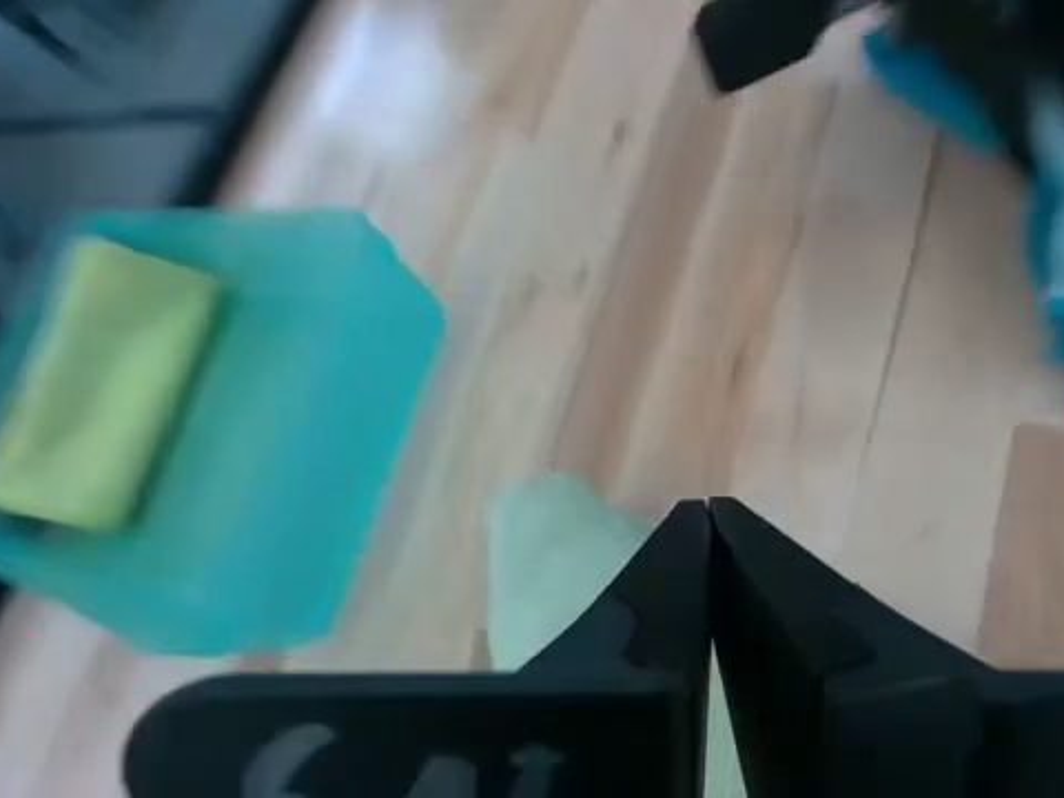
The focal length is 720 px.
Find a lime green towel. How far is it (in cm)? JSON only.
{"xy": [69, 453], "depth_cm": 37.3}
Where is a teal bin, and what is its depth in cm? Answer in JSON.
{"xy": [346, 364], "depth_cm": 29.6}
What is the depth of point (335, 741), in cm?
3.6
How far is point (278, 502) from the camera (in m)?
0.28
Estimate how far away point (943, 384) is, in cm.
24.1
